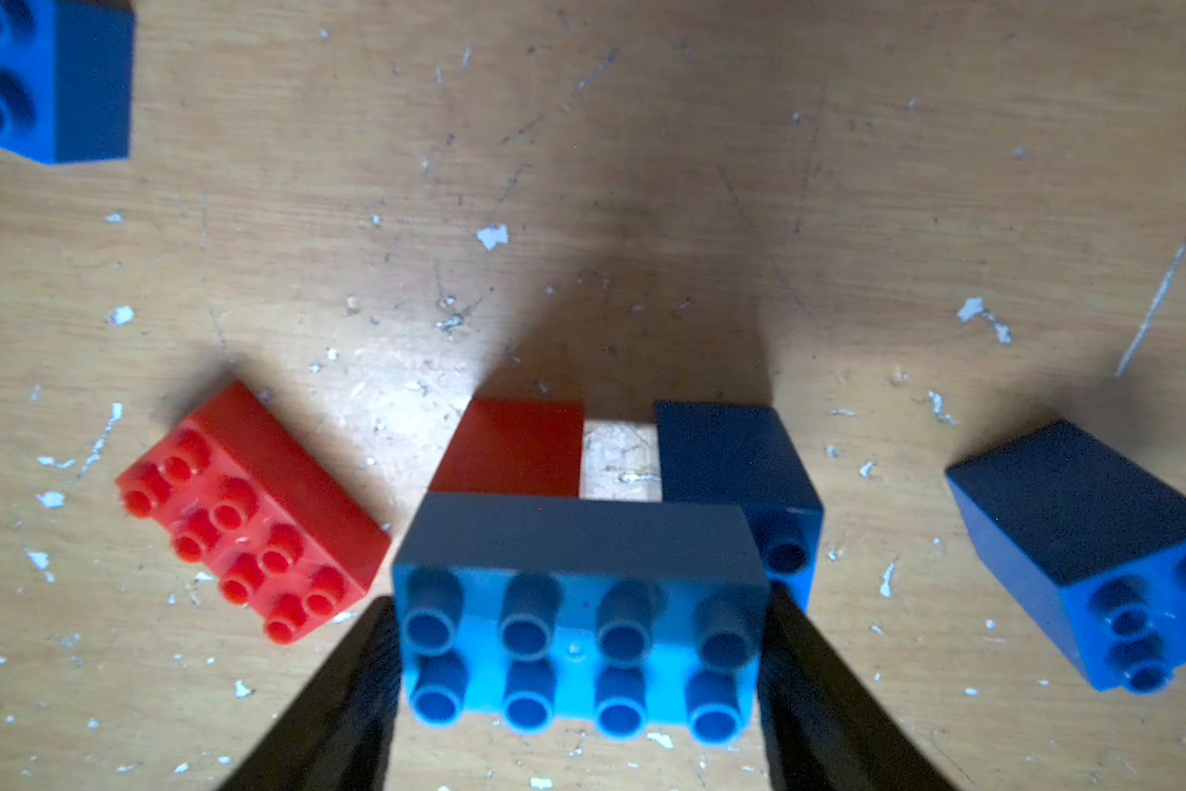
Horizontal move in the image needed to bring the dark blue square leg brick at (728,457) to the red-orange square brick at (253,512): left.
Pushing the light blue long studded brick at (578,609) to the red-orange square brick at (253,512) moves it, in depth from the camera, farther
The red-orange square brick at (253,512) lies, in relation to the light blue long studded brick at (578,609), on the left side of it in the image.
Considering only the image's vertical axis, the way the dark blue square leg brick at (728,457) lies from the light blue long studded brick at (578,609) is up.
